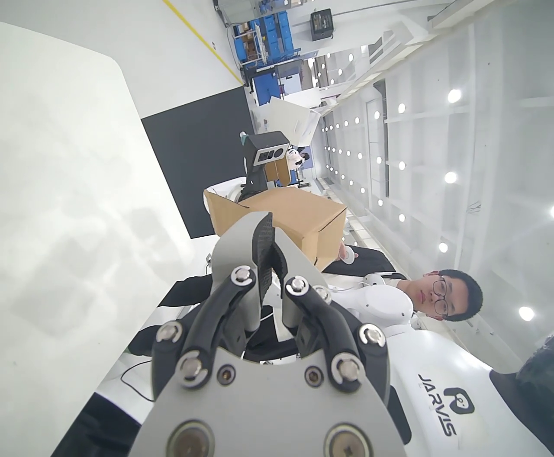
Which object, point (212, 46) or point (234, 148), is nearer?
point (234, 148)

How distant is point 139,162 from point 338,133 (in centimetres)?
815.9

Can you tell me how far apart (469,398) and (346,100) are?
858.8cm

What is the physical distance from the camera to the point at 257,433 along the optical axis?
0.046 metres

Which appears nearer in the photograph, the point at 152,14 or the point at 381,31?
the point at 152,14

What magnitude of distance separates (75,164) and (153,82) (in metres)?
1.907

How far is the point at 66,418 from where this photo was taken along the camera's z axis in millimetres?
265

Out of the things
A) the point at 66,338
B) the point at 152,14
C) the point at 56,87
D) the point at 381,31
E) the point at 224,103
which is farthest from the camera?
the point at 381,31

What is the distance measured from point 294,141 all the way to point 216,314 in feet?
4.004

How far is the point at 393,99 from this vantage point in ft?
17.353

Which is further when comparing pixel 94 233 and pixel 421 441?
pixel 94 233

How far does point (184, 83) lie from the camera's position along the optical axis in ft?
7.490

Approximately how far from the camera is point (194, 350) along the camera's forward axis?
63mm

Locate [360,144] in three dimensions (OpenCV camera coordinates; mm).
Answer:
(3067, -2944, 6933)

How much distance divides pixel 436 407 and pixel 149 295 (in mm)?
557

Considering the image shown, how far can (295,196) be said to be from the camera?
0.857 feet

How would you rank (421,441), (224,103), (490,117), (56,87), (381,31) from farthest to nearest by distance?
(381,31), (490,117), (224,103), (56,87), (421,441)

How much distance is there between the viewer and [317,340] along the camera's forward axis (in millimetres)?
74

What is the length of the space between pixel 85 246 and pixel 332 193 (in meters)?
7.855

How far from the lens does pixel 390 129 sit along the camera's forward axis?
18.363 ft

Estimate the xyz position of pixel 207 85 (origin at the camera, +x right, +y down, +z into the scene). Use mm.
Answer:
(-930, -2146, 2965)

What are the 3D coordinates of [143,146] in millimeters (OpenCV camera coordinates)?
(-347, -231, 550)

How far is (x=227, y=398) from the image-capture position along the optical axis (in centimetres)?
5.3
